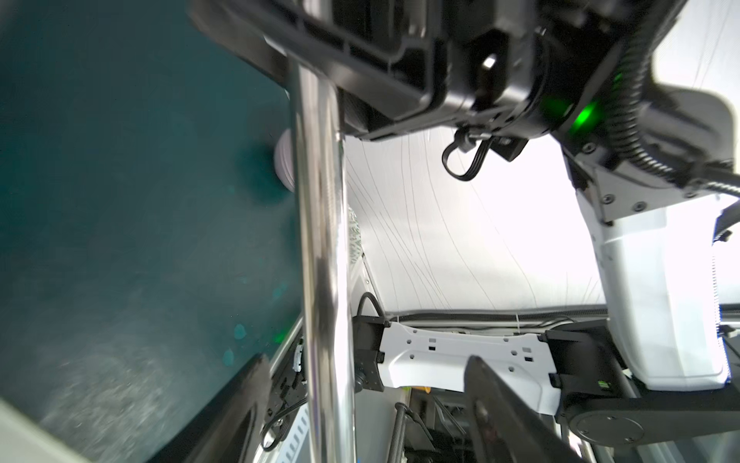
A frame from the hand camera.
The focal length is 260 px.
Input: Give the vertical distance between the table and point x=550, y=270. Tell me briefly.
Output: Relative to the table, the height of point x=550, y=270 is 41.3 centimeters.
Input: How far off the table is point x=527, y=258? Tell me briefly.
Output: Measured up from the table, point x=527, y=258 is at 37.1 centimeters.
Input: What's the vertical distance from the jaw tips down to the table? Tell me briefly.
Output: The tool tip's height over the table is 24.1 centimeters.
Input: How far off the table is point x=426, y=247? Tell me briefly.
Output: Point x=426, y=247 is 16.5 centimeters above the table.
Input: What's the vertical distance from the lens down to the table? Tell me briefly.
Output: The camera is 28.5 centimeters above the table.
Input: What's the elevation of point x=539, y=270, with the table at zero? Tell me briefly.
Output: Point x=539, y=270 is 39.1 centimeters above the table.
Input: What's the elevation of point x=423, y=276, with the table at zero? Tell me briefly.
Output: Measured up from the table, point x=423, y=276 is at 14.1 centimeters.
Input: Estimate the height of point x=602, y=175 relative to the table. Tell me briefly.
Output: Relative to the table, the height of point x=602, y=175 is 35.6 centimeters.
